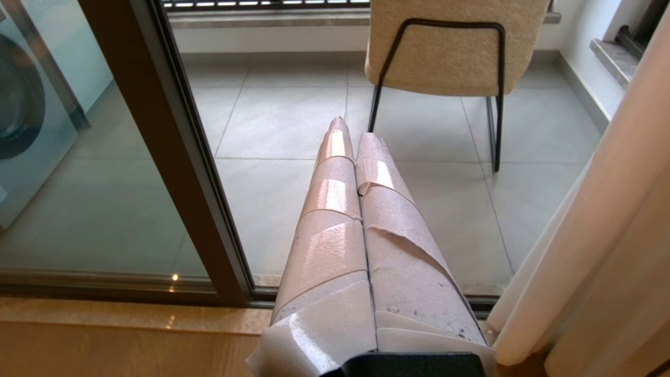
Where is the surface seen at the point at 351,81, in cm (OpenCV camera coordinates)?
(8.8, -61.2, 225.6)

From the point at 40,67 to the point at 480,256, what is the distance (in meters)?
1.40

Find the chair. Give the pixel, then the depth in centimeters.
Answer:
(454,30), 131.0 centimeters

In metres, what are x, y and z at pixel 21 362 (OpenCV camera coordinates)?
(-0.989, 0.548, 1.186)

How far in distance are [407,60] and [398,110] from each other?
62.0cm

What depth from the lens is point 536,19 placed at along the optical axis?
49.06 inches

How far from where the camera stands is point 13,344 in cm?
122.3

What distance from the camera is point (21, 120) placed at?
77.3cm

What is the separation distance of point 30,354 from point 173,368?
48.3 centimetres

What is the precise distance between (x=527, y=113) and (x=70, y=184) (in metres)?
1.98

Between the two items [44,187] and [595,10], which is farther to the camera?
[595,10]

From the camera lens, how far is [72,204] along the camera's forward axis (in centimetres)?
98.2

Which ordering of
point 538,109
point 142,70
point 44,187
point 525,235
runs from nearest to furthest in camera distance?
point 142,70 < point 44,187 < point 525,235 < point 538,109

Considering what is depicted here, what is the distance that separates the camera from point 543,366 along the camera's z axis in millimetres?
1127

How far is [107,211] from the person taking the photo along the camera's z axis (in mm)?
993

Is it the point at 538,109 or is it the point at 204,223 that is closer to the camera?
the point at 204,223

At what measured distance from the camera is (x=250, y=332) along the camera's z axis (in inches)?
48.60

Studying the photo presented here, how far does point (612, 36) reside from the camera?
1.90 metres
